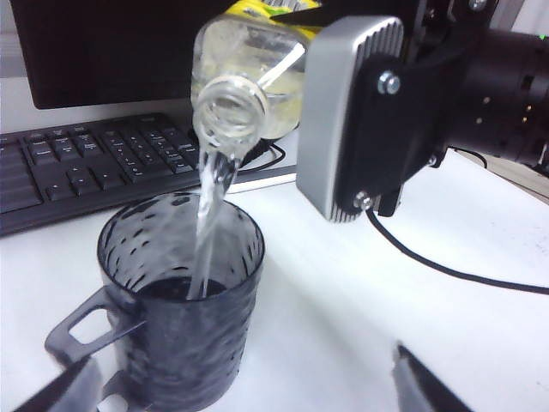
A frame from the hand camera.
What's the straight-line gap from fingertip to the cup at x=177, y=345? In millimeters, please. About 90mm
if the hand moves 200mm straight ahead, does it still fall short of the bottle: No
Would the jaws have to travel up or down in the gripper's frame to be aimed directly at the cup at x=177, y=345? Down
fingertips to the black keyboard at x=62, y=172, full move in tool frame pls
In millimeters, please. Left: 176mm / down: 53mm / forward: 233mm
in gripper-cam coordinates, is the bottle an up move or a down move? Up
